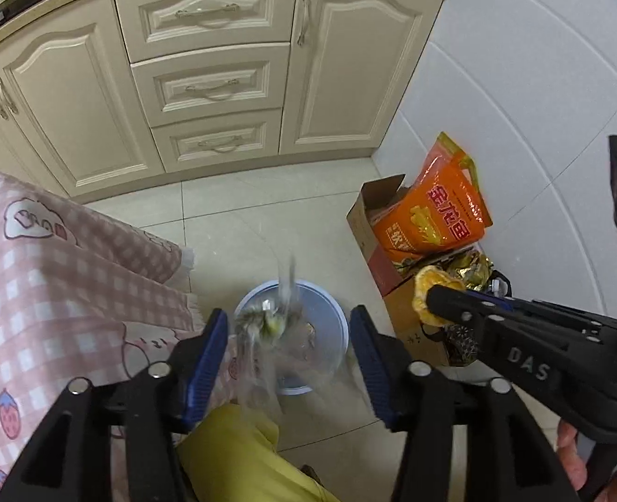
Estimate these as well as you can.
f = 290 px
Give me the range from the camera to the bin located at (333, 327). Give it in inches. 25.4
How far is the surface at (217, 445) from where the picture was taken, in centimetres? 27.6
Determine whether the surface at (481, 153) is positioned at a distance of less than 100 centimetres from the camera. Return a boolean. True
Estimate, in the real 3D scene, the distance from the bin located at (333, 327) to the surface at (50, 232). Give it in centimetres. 58.6
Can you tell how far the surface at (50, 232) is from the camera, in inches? 5.9
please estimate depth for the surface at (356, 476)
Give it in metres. 0.667
